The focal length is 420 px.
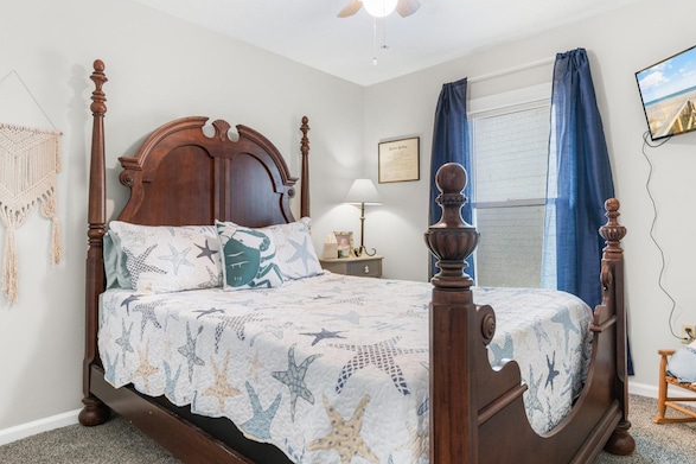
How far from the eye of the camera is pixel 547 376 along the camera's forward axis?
150 cm

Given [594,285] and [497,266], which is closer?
[594,285]

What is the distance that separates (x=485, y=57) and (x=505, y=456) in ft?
10.2

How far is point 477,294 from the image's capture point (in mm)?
2045

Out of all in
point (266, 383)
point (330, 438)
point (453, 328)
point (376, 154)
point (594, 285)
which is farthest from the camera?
point (376, 154)

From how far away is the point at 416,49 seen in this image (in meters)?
3.38

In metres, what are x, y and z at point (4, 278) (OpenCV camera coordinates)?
(-1.72, 0.23, 2.18)

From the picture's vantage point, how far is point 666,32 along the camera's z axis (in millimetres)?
2564

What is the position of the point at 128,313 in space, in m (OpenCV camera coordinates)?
(-1.05, 0.39, 2.07)

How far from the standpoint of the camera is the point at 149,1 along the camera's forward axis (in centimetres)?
270

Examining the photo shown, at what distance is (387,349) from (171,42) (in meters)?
2.64

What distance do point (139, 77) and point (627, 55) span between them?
10.4 feet

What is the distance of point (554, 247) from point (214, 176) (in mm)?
2434

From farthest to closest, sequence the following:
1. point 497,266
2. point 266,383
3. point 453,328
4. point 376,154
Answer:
point 376,154
point 497,266
point 266,383
point 453,328

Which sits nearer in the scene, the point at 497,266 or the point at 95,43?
the point at 95,43

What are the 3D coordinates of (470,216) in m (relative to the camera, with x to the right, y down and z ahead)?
(1.02, -0.13, 3.52)

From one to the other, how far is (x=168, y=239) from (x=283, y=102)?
1.68 meters

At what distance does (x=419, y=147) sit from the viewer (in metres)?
3.85

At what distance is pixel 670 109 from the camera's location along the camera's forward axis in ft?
7.98

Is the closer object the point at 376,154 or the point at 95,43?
the point at 95,43

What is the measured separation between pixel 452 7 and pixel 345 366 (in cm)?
251

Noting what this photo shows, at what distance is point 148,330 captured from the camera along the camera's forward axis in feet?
6.24

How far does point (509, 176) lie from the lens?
338cm
